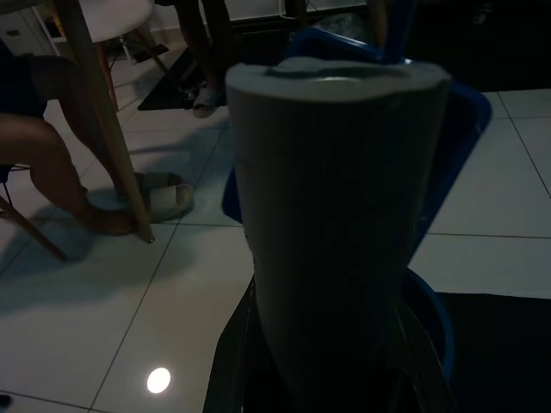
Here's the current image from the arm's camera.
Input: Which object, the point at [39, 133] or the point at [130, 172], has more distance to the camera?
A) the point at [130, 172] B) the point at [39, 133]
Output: A)
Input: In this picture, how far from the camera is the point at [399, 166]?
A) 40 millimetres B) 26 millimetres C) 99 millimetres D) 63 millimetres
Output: D)
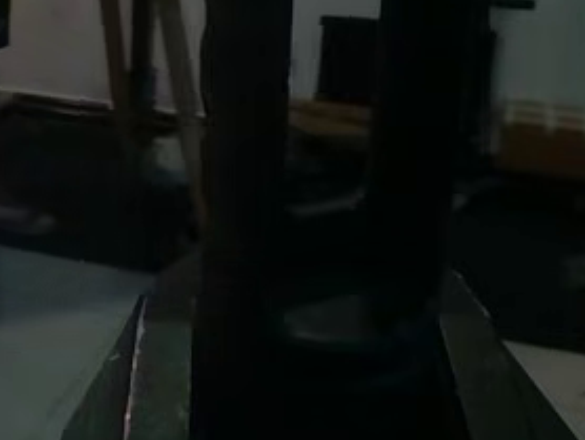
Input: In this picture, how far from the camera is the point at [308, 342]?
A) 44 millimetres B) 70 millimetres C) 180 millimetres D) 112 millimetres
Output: B)
